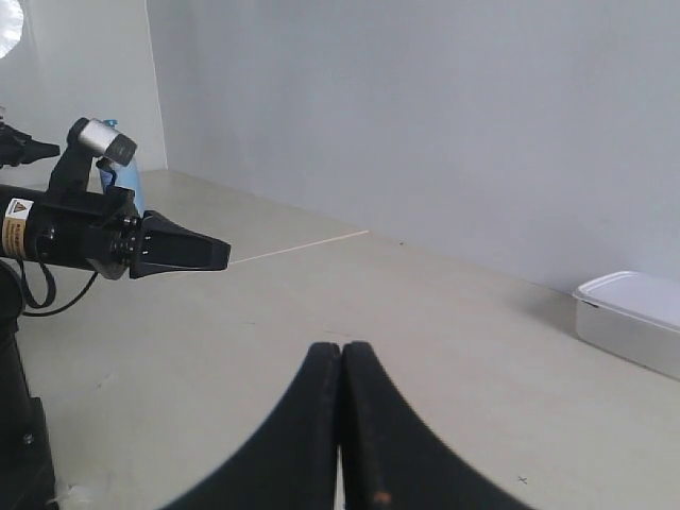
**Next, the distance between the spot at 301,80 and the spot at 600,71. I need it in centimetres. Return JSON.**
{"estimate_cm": 65.7}

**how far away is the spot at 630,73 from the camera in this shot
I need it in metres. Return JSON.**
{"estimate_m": 0.656}

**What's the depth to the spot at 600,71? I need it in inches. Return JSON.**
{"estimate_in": 26.9}

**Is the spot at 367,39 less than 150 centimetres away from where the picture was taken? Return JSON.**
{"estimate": true}

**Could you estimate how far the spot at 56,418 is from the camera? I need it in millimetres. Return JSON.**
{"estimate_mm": 540}

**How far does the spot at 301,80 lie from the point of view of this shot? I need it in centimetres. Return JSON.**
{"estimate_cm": 117.0}

